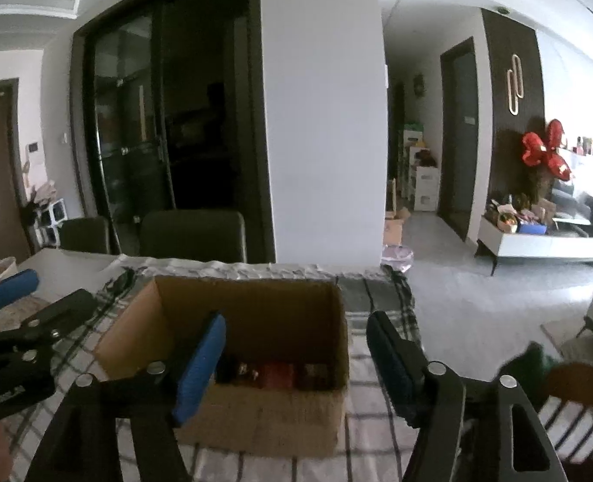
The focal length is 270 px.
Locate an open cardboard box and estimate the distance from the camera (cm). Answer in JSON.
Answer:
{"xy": [266, 416], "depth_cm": 17.0}

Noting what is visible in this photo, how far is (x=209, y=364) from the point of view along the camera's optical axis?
0.300ft

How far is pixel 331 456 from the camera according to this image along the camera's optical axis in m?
0.214

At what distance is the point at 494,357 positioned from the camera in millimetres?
1014

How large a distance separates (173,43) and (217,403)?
1.811 metres

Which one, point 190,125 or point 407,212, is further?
point 407,212

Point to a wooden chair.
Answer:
(585, 394)

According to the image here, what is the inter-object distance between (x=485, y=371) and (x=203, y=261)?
134.9 cm

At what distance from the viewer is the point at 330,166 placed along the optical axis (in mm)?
1248

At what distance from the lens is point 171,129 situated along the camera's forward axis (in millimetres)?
1405

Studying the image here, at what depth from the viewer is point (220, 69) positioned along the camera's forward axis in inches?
50.12

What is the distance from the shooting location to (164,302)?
0.311 metres

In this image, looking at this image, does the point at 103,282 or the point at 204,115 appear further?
the point at 204,115

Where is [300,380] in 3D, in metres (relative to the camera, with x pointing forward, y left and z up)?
(0.315, -0.006, -0.183)

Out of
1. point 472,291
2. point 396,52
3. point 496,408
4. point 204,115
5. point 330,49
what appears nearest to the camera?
point 496,408

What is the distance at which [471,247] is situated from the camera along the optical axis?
214.8 cm

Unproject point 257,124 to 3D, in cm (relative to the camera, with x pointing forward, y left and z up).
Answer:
(120.6, 19.0, 56.8)

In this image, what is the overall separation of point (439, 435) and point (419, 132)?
406.2 cm

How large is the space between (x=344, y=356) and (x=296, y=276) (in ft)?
1.292
